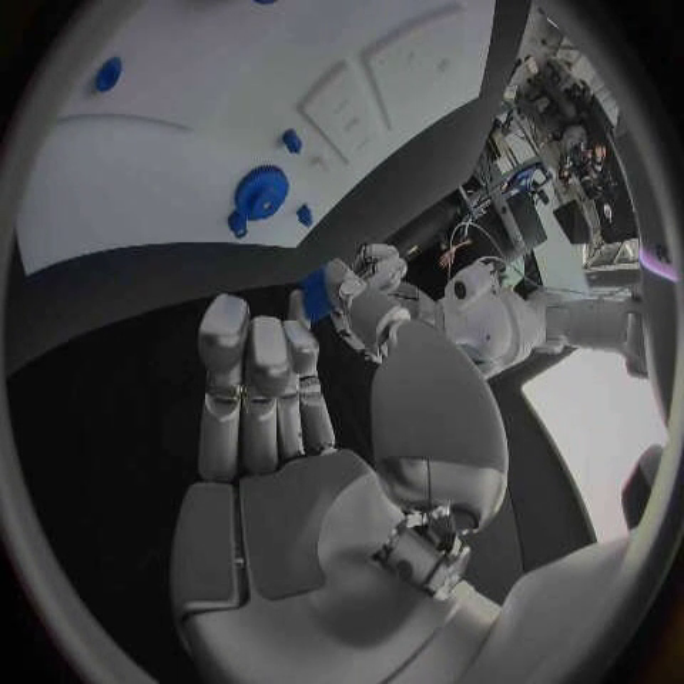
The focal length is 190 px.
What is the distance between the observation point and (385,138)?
0.631 feet

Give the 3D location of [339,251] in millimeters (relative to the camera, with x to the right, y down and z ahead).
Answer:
(9, -203, 518)

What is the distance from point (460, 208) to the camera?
1092 mm

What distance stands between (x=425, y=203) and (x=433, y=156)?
243 millimetres

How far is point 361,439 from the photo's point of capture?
1.038 meters

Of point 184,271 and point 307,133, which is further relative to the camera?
point 184,271

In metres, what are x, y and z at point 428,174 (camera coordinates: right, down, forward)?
(0.205, -0.299, 0.338)

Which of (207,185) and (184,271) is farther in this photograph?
(184,271)

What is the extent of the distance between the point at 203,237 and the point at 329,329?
1003 mm

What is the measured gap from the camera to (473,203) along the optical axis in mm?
884

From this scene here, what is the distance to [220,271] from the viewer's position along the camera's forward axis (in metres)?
0.269

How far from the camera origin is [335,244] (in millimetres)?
457

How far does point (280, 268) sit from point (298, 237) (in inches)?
3.95

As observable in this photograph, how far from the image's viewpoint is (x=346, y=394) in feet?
3.575

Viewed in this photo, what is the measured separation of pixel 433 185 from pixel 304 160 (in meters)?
0.408

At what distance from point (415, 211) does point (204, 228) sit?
1.896ft

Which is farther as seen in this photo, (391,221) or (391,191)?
(391,221)

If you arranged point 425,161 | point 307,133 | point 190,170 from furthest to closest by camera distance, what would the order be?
1. point 425,161
2. point 307,133
3. point 190,170

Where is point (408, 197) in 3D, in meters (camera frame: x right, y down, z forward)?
(0.179, -0.289, 0.409)

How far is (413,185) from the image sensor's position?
0.364m

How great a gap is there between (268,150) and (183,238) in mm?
120

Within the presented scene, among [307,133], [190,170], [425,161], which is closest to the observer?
[190,170]

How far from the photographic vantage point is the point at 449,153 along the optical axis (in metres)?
0.281
